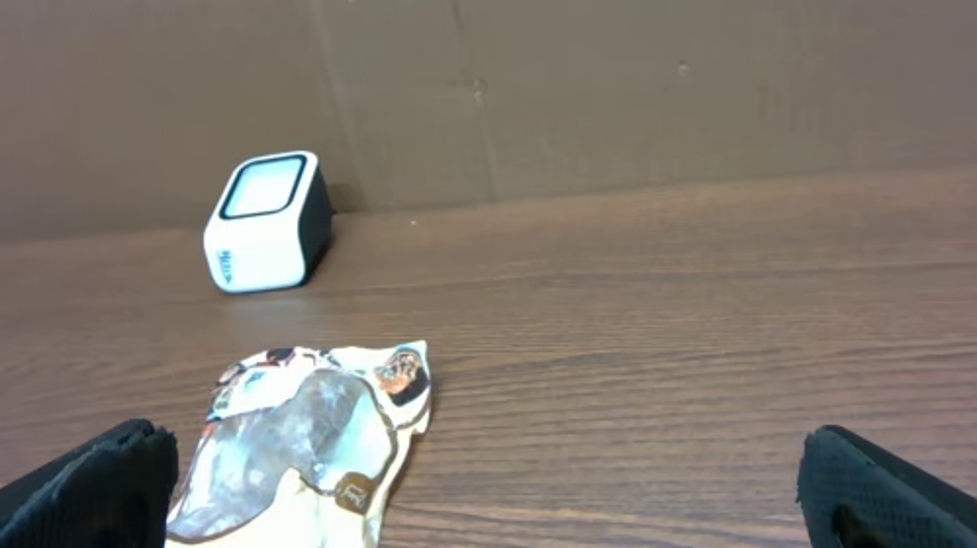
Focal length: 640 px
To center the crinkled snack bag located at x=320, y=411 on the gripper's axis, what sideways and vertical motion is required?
Left by 10.2 cm, down by 17.4 cm
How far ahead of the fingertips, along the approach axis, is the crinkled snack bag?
20.8 cm
